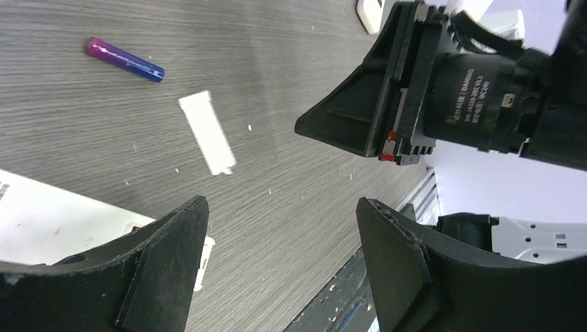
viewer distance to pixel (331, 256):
35.4 centimetres
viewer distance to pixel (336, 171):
37.7 centimetres
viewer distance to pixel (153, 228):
10.0 centimetres
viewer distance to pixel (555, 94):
14.7 centimetres
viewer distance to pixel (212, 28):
24.3 centimetres
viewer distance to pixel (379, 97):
19.0 centimetres
